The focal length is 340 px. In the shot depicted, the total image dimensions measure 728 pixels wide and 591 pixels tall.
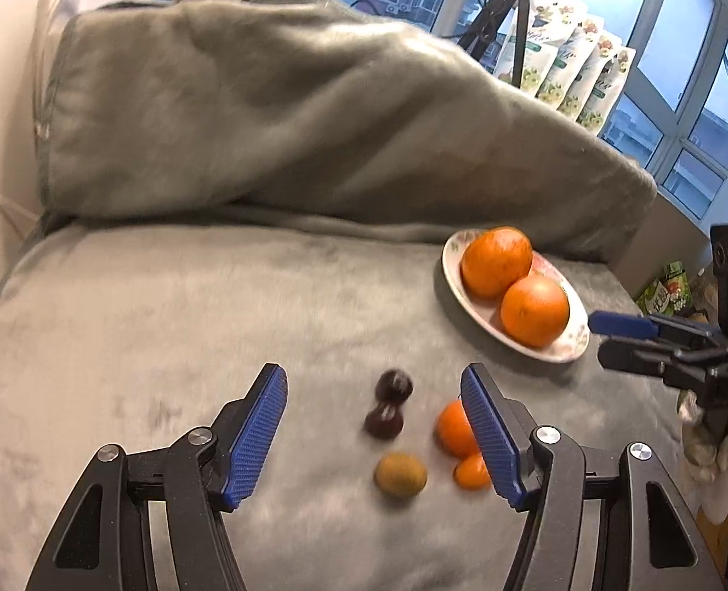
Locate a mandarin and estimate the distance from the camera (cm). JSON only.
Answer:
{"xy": [453, 429], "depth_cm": 19.2}

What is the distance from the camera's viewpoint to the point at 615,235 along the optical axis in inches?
18.07

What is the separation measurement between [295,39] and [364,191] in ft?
0.531

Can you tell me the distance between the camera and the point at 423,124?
0.912 ft

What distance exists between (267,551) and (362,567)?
0.163 ft

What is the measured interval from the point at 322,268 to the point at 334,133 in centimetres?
11.6

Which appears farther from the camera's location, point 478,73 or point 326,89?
point 478,73

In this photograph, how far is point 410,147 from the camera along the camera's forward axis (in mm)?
289

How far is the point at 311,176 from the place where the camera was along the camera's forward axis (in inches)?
11.34

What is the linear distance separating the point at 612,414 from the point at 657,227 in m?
0.526

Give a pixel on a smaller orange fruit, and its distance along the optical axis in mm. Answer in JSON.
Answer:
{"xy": [469, 470], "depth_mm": 180}

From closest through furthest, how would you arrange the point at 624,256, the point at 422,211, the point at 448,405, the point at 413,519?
the point at 413,519
the point at 448,405
the point at 422,211
the point at 624,256

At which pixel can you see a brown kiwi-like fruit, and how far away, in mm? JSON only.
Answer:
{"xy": [400, 475], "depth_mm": 164}

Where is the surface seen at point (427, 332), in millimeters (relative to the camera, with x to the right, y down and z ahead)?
(53, 31, 275)

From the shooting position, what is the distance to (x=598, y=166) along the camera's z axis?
350mm

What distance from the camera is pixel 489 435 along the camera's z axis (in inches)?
3.39

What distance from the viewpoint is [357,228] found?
1.134 ft

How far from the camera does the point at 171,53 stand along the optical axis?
0.584 feet

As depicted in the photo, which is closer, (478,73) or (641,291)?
(478,73)

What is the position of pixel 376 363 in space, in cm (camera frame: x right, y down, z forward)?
(0.9, 4.9, 23.9)
